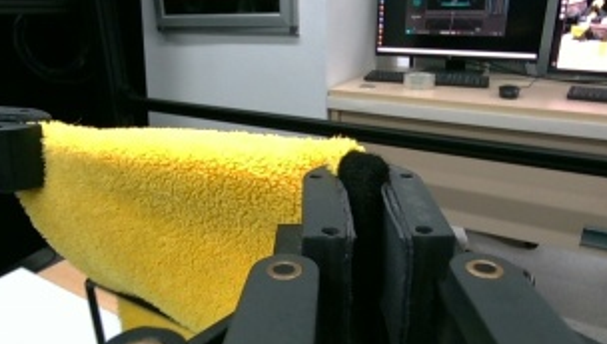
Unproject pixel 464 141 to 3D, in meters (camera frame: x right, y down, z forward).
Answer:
(0.371, -0.071, 0.987)

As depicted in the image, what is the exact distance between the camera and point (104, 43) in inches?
58.35

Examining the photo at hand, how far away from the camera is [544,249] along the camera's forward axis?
186.0 cm

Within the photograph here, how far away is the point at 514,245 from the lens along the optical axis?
6.241 feet

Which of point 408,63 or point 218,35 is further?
point 408,63

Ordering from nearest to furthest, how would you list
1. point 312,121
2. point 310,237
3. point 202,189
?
point 310,237, point 202,189, point 312,121

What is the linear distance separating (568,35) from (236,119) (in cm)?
110.9

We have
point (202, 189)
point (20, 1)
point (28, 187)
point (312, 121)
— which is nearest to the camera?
point (202, 189)

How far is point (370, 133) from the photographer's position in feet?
3.610

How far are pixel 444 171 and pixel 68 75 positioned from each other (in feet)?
4.384

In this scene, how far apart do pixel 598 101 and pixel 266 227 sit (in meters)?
1.433

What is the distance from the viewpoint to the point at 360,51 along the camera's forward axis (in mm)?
1667

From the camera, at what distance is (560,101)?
1251 mm

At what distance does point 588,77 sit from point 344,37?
86.2cm

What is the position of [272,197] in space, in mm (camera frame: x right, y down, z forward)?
(-7, 6, 101)

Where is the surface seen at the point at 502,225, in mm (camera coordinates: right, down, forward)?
(629, 168, 1347)

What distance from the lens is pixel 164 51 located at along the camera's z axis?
1.769m

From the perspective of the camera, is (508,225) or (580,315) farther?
(580,315)

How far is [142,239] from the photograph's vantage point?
0.139m

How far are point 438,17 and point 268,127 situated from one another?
2.815 feet

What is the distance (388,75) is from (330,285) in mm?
1624

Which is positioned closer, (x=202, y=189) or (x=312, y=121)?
(x=202, y=189)

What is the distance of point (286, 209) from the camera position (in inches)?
3.95
